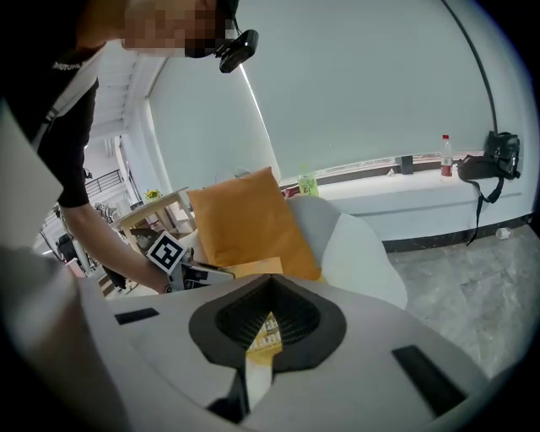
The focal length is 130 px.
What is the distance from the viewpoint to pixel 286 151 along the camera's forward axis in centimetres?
78.1

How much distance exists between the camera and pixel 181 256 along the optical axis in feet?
0.73

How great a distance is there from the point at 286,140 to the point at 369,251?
0.74m

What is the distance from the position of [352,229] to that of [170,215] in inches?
93.60

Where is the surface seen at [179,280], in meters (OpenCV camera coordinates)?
(-0.191, 0.143, 0.217)

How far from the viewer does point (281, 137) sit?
74.9 cm

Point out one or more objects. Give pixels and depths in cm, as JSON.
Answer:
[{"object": "sofa", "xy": [359, 245], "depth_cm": 38.4}, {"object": "pillow", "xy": [245, 222], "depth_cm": 43.5}, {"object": "book", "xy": [253, 268], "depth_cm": 31.6}]

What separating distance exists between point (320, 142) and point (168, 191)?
6.931 feet

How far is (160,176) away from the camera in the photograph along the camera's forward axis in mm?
1560

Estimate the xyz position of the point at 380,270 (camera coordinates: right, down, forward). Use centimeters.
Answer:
(33.9, 17.9, 30.4)

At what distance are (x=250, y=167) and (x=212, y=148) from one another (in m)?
0.46

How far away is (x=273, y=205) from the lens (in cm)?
47.9

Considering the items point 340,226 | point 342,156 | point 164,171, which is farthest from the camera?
point 164,171

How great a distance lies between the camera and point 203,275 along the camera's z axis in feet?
0.81

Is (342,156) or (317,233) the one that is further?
(342,156)

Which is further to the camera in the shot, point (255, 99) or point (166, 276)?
point (255, 99)

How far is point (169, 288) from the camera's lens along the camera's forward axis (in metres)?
0.21

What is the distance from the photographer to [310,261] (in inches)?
17.17
